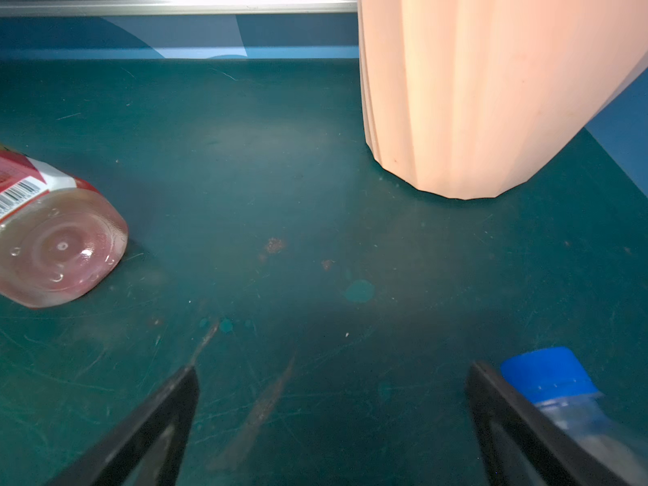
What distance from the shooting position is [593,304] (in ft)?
0.570

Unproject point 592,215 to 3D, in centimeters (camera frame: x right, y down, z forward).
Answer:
(20.7, -2.0, 21.0)

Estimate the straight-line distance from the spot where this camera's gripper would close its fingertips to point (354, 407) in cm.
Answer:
6.4

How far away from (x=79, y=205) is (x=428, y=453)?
22.8 centimetres

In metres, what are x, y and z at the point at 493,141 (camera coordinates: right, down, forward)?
(0.103, -0.058, 0.163)

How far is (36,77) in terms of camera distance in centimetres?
34.5

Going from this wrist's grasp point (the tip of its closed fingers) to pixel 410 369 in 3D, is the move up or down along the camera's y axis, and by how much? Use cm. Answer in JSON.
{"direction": "down", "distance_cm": 2.1}

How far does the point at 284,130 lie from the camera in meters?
0.276

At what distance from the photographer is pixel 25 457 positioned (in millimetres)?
139

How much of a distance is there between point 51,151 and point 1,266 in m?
0.189

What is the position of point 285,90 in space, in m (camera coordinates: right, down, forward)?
(-0.046, -0.173, 0.319)

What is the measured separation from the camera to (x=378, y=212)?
0.216m

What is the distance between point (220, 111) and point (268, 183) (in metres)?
0.130

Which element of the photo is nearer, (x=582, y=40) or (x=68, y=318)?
(x=582, y=40)

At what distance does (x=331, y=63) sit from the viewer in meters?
0.354

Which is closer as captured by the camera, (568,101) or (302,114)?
(568,101)

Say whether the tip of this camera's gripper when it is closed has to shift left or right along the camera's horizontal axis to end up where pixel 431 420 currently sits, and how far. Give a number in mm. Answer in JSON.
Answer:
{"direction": "right", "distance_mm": 56}

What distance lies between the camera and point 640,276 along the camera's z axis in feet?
0.601

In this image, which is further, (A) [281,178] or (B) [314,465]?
(A) [281,178]

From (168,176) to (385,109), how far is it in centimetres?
19.5

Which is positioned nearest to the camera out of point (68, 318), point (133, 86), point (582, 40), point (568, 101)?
point (582, 40)

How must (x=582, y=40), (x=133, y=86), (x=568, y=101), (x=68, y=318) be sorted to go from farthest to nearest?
(x=133, y=86) > (x=68, y=318) > (x=568, y=101) > (x=582, y=40)

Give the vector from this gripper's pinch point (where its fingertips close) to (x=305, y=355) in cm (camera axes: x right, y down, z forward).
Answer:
(-0.9, 1.6, 6.3)

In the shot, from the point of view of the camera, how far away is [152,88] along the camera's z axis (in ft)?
1.072

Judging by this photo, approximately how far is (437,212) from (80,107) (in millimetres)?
405

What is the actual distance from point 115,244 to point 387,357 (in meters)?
0.191

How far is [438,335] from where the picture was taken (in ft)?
0.544
